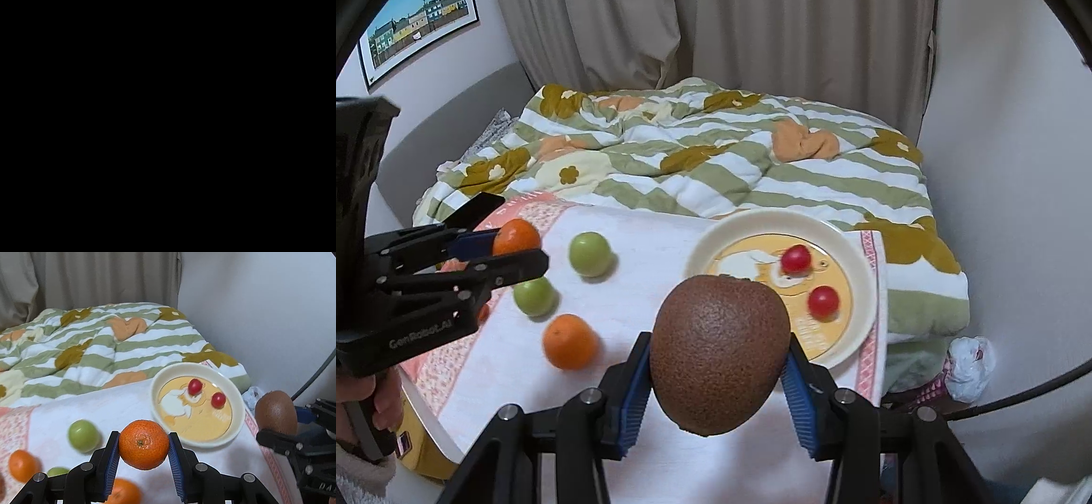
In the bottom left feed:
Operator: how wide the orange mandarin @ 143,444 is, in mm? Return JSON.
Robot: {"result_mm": 33}
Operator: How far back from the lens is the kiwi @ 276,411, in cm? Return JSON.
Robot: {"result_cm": 11.4}
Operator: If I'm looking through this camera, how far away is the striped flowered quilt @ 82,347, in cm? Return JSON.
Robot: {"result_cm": 71.3}
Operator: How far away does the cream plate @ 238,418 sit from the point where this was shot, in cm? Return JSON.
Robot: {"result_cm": 28.1}
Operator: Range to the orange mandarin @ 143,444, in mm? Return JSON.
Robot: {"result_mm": 97}
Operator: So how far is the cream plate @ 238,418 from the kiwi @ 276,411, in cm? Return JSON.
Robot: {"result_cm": 18.2}
